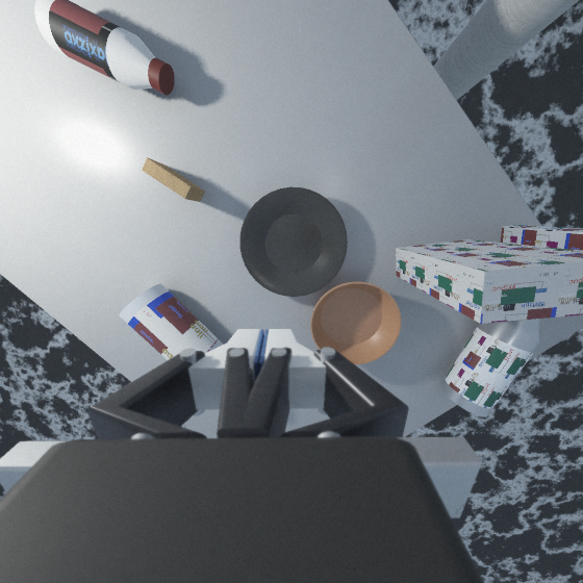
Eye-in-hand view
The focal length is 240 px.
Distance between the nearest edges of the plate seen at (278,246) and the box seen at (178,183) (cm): 6.9 centimeters
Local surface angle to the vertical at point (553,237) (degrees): 14°
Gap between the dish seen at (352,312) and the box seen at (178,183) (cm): 21.5 centimeters
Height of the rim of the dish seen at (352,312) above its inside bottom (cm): 3.1 centimeters
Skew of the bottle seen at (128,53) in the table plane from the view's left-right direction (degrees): 25°
